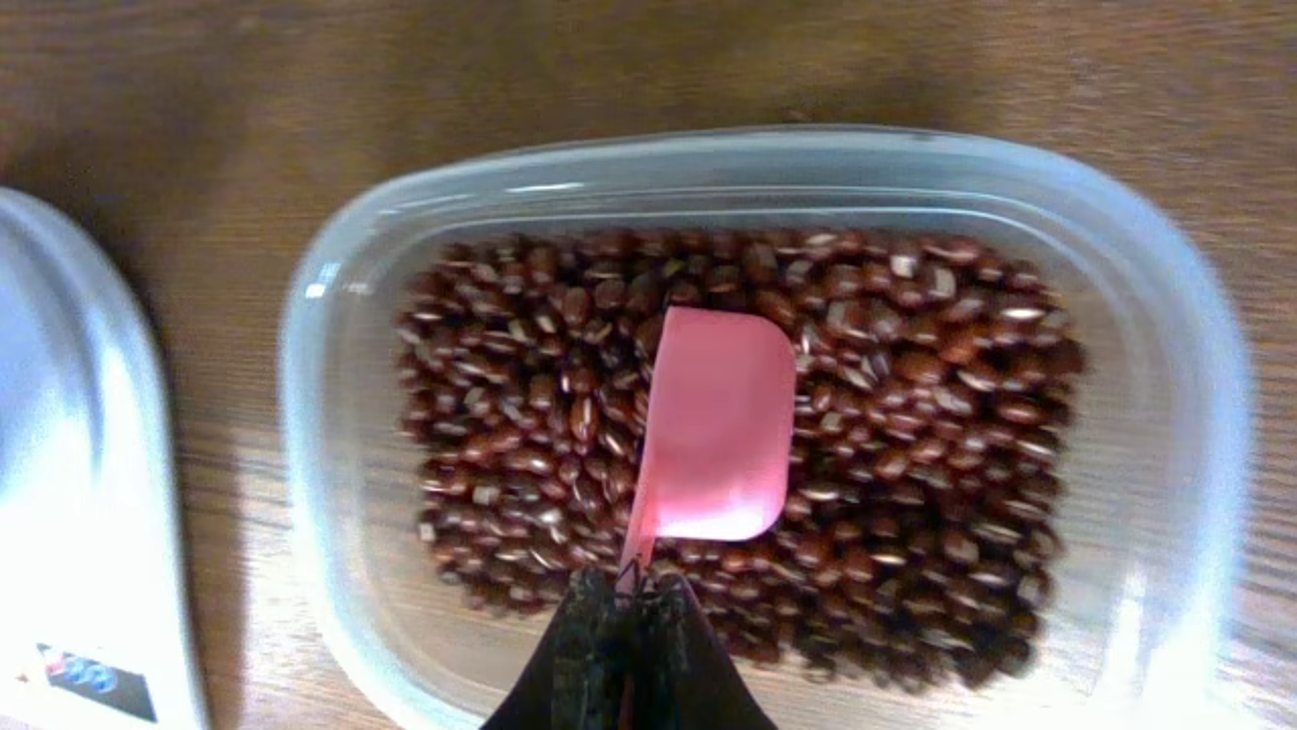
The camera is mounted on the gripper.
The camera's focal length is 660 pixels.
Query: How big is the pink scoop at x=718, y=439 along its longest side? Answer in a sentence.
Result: I'd guess 4 centimetres.
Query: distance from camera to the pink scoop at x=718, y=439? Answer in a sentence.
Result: It's 12 centimetres away.
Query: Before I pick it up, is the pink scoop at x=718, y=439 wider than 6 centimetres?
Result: no
